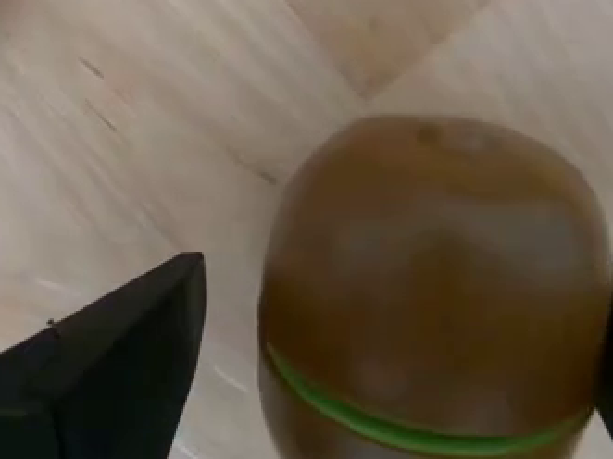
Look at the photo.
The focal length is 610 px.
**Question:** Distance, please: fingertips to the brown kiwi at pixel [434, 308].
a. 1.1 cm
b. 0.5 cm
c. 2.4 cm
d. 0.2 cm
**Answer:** c. 2.4 cm

